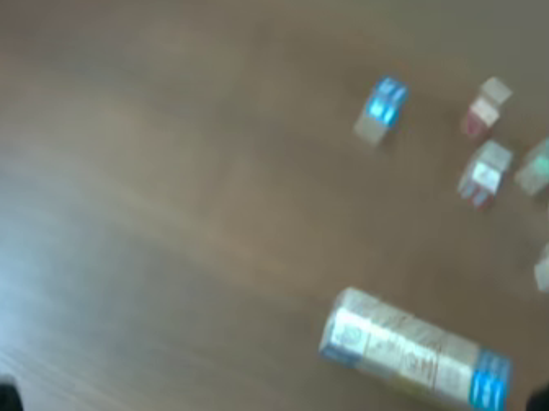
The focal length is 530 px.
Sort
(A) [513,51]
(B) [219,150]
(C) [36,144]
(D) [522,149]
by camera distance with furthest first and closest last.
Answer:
(A) [513,51], (D) [522,149], (B) [219,150], (C) [36,144]

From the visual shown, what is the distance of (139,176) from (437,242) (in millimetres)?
274

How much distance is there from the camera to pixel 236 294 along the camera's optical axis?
417 mm

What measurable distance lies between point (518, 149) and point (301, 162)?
262mm

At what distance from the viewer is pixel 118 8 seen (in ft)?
1.744

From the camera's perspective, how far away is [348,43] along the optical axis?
0.595 meters

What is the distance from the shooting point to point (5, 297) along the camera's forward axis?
372 millimetres

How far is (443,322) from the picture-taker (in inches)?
17.74

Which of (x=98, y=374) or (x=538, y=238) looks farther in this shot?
(x=538, y=238)

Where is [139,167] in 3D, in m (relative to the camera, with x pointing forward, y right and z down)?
(0.450, -0.113, -0.032)

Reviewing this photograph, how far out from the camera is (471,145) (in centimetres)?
56.7

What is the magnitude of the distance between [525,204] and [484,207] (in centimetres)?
5.3

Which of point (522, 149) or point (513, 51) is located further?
point (513, 51)

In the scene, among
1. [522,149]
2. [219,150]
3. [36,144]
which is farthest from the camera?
[522,149]

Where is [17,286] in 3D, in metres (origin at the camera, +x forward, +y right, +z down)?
(0.378, -0.183, 0.058)

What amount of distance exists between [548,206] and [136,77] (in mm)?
438

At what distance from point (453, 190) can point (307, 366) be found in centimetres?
24.2

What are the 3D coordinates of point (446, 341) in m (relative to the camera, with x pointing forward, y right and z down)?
(0.414, 0.137, 0.108)

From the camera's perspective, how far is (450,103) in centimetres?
59.1

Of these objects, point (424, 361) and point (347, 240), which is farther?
point (347, 240)

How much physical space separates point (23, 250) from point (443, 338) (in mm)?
327

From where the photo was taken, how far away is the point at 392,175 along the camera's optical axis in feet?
1.697

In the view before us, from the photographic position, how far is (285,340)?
408 mm
